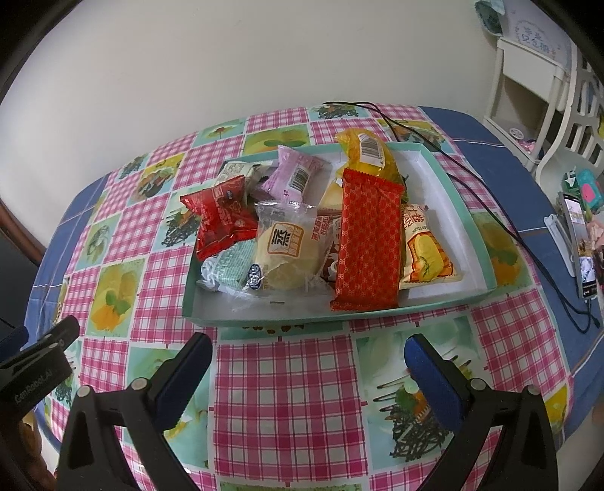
The depth at the point at [269, 189] is 0.239 metres.
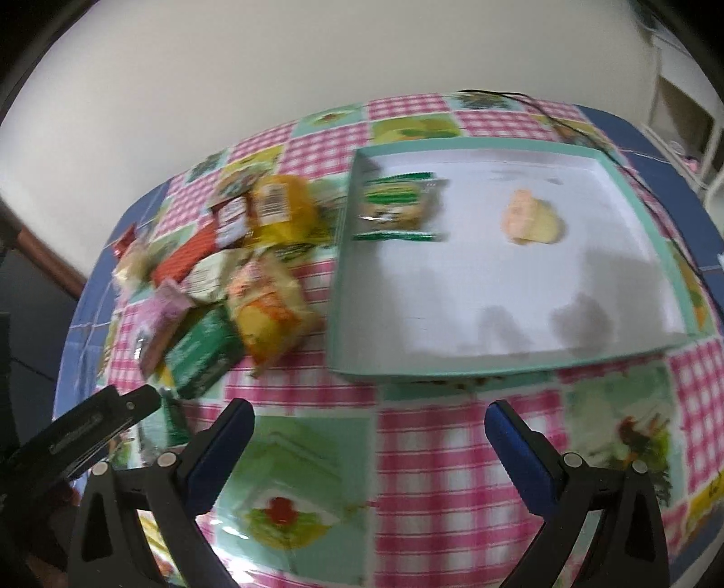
The depth at the point at [535, 323] is 0.164 metres.
